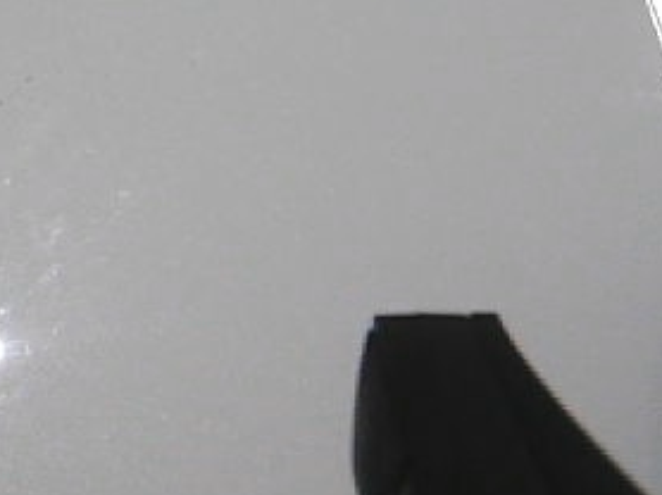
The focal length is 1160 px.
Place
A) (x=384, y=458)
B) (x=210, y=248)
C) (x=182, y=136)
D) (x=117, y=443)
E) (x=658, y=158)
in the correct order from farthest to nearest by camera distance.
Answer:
(x=658, y=158) → (x=182, y=136) → (x=210, y=248) → (x=117, y=443) → (x=384, y=458)

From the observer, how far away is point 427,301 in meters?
0.423

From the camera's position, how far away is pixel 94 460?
0.359m

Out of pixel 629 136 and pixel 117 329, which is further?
pixel 629 136

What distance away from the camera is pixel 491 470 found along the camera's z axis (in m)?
0.095

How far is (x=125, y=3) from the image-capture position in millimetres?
480

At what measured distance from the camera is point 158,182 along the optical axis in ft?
1.403

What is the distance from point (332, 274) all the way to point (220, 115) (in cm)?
8.2

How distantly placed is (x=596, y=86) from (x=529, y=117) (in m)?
0.040

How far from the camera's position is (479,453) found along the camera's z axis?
0.096 meters

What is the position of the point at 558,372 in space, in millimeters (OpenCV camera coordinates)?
(76, 41, 418)

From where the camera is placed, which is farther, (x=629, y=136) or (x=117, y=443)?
(x=629, y=136)

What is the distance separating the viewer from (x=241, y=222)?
16.74 inches

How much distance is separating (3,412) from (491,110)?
9.29 inches

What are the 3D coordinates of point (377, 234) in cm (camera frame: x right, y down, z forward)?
(1.7, -0.5, 43.6)

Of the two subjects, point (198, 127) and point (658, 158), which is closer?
point (198, 127)

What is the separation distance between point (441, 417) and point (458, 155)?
37.4 centimetres

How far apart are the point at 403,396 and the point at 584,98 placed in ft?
1.382

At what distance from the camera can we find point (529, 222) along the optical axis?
456 mm

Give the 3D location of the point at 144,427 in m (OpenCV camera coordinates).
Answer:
(-0.058, 0.056, 0.369)

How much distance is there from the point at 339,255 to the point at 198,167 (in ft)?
0.203

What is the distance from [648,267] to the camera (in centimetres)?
45.6

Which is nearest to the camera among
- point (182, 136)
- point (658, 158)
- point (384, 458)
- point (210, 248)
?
point (384, 458)
